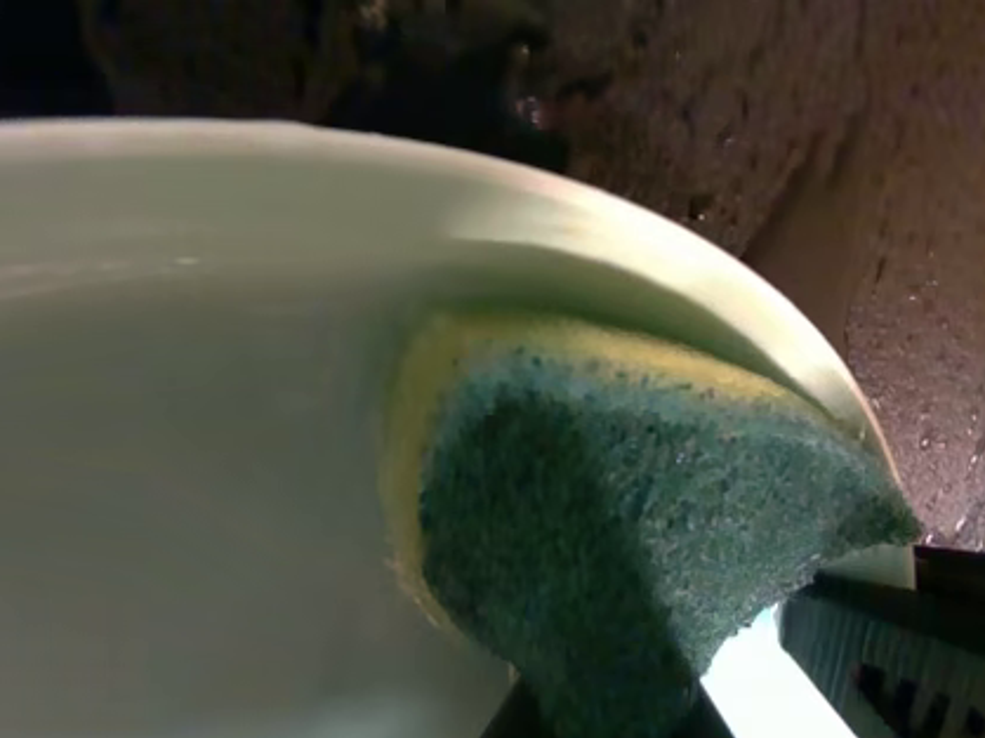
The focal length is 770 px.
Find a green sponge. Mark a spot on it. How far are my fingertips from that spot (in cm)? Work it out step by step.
Where the fingertips would meet: at (599, 697), depth ≈ 9.5 cm
Green sponge: at (613, 510), depth ≈ 6.9 cm
Ahead = object depth - fingertip depth = 6.9 - 9.5 = -2.6 cm
Right of the fingertips ≈ 0.2 cm
Down from the fingertips ≈ -2.6 cm
Total distance = sqrt(ahead^2 + right^2 + down^2) = sqrt((-2.6)^2 + 0.2^2 + (-2.6)^2) = 3.7 cm
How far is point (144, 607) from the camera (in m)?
0.068
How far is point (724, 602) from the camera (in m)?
0.078
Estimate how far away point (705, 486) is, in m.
0.072
